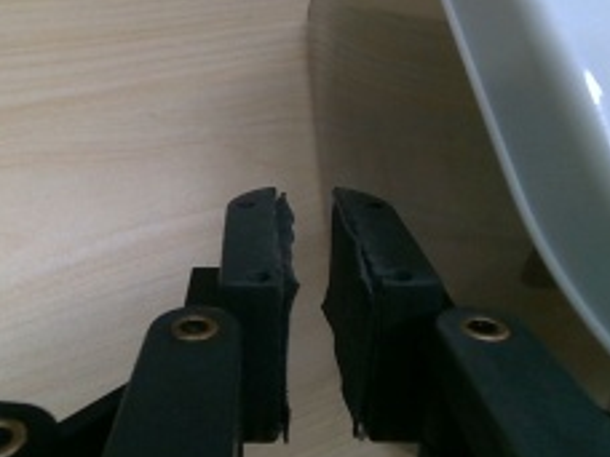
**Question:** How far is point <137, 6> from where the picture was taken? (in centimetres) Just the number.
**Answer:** 23.8

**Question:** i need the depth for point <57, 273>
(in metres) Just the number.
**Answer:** 0.175

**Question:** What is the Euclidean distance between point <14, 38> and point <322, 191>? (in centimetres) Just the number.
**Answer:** 13.3

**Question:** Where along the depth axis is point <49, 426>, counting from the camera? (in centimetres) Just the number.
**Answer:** 5.9

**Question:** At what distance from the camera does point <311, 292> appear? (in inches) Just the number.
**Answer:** 7.7

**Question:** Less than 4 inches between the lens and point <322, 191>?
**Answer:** nope

